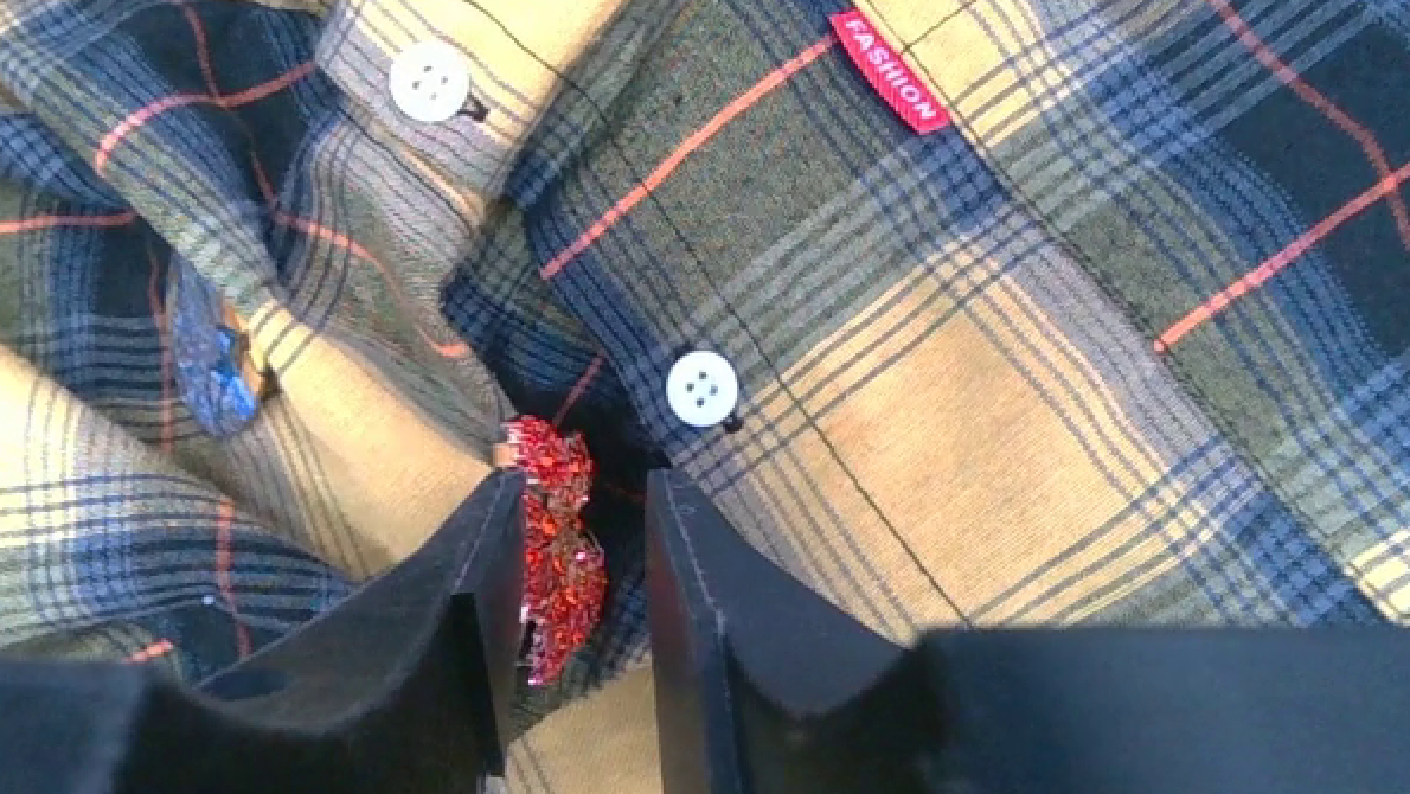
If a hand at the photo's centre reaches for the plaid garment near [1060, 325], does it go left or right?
right
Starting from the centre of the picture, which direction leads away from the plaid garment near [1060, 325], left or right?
left
